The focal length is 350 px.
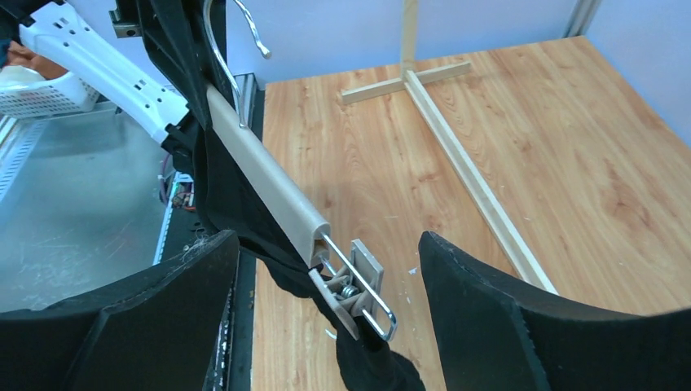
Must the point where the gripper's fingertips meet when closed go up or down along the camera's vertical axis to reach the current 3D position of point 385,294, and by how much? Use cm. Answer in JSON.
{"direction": "down", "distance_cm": 11.7}

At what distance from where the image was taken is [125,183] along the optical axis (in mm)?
645

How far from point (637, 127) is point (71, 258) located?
3.182 ft

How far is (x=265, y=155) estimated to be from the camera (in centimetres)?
19.7

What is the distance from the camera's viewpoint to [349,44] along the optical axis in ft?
2.48

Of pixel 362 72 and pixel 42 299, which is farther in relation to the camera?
pixel 362 72

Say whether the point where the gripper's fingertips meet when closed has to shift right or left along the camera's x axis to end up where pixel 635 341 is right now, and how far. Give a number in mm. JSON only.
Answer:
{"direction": "right", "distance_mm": 43}

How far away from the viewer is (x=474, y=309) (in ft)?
0.29

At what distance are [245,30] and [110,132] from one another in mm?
359

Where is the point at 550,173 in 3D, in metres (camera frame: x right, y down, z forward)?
(0.334, -0.032, 0.557)

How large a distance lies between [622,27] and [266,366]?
0.85 meters

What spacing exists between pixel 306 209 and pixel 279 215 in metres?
0.03

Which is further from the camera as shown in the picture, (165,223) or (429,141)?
(429,141)

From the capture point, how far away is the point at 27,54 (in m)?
0.71

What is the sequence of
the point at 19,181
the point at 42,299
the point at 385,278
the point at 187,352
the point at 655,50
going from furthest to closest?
the point at 19,181
the point at 655,50
the point at 42,299
the point at 385,278
the point at 187,352

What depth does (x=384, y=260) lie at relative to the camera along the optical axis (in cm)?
50.3

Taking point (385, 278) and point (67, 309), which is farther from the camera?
point (385, 278)

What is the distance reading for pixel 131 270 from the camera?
0.54m

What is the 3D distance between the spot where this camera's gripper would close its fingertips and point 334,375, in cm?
34.0

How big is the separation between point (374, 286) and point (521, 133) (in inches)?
22.55

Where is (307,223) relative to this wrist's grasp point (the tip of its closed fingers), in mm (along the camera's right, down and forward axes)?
(-10, -6, 13)

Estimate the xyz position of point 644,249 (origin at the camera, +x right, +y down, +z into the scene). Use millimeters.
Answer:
(410, 76, 470)

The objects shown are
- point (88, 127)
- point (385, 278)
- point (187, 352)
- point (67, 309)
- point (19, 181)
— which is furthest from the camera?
point (88, 127)

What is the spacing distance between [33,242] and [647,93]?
1105mm

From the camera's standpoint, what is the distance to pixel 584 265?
0.47 m

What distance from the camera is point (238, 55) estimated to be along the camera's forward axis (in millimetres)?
759

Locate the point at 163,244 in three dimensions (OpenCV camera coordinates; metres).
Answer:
(-0.284, 0.081, 0.554)
